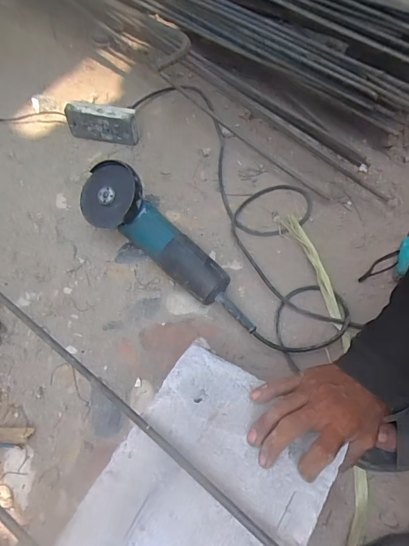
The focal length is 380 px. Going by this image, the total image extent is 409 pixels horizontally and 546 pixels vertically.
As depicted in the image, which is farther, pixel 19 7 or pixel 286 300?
pixel 19 7

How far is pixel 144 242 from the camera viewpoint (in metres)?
0.562

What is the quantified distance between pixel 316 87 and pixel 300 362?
1.624 feet

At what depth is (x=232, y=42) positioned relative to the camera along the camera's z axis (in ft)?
2.380

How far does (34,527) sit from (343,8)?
0.925m

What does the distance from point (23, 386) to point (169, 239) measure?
0.291 m

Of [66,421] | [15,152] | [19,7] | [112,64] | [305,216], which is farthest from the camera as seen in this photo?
[19,7]

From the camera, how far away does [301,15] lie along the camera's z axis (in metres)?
0.708

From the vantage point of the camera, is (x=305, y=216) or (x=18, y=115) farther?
(x=18, y=115)

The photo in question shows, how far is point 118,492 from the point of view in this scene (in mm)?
369

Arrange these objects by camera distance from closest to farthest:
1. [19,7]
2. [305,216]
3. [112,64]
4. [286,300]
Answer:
1. [286,300]
2. [305,216]
3. [112,64]
4. [19,7]

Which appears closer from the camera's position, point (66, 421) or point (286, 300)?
point (66, 421)

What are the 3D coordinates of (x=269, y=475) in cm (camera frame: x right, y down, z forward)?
(6.4, 20.0, 37.3)

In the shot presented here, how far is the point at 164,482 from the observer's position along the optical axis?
0.370 m

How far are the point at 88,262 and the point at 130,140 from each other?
26.7 centimetres

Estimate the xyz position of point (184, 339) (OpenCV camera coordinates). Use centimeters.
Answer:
(-3.0, 9.7, 55.1)

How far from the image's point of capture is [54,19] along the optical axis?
0.966m

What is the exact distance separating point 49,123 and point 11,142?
0.086m

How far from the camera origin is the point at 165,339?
0.552 meters

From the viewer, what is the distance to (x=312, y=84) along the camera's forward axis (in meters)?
0.689

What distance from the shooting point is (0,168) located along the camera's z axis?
0.748 metres

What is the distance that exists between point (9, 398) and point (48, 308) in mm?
137

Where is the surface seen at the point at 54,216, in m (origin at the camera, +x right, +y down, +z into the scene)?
(-0.267, -0.100, 0.675)
